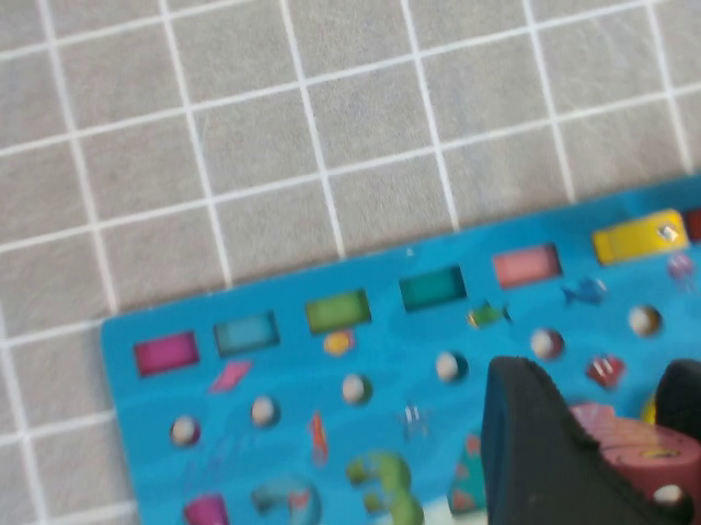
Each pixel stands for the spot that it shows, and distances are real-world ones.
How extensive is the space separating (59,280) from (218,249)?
0.279 feet

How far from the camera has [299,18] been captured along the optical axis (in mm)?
360

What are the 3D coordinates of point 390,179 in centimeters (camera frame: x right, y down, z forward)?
(2.0, -4.7, 34.7)

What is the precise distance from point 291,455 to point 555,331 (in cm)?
14.5

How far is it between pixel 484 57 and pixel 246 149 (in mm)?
134

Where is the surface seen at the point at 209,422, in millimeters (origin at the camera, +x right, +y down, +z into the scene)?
(-72, 77, 336)

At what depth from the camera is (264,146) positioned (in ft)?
1.16

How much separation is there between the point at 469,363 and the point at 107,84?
0.24 meters

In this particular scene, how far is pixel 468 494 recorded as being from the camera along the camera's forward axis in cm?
32.6

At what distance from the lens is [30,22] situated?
1.213 ft

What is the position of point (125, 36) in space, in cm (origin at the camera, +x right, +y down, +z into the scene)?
(-12.3, -12.7, 36.5)

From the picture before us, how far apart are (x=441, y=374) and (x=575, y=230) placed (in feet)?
0.32

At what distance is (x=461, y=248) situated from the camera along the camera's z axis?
33.7 cm

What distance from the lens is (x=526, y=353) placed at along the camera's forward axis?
0.33m

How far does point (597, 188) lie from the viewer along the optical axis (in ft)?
1.12

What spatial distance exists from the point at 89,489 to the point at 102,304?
9.3 centimetres

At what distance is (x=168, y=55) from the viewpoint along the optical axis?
362 millimetres

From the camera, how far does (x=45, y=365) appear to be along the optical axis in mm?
348
